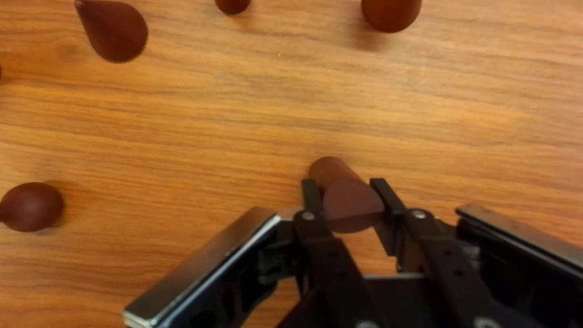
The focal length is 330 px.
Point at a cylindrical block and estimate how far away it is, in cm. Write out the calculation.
Pixel: (389, 14)
Endpoints: (364, 16), (416, 16)
Size in the image = 416 - 364 = 52 px
Physical size ≈ 3.4 cm
Distance = focal length × physical size / size in the image = 330 × 3.4 / 52 = 21.6 cm
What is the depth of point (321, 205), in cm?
13.9
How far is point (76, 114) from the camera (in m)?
0.24
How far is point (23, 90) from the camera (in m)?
0.24
